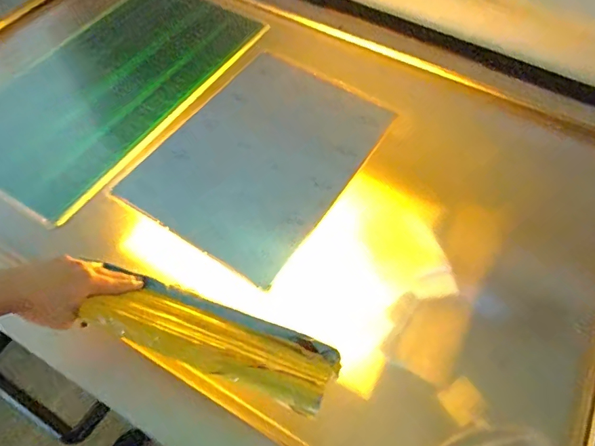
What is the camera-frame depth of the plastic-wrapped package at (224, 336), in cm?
55.7
